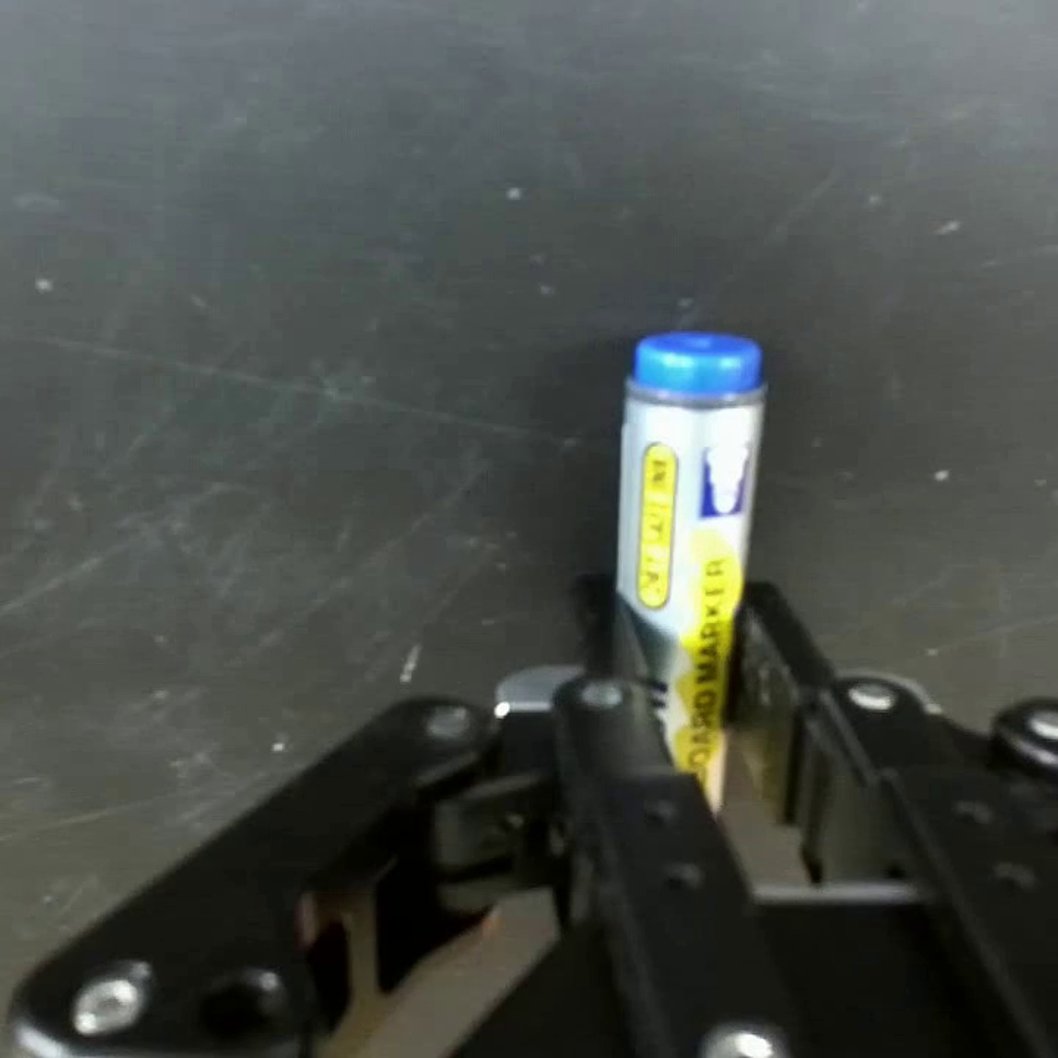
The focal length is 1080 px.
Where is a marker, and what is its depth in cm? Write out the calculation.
Position in the image: (694, 387)
Opposite edges: (618, 559), (744, 571)
Size in pixels = √((744 − 618)² + (571 − 559)²) = 127 px
Physical size ≈ 1.8 cm
Distance = focal length × physical size / size in pixels = 1080 × 1.8 / 127 = 15.3 cm
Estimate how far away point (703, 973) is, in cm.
7.6
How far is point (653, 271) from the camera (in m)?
0.16
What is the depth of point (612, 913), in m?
0.09
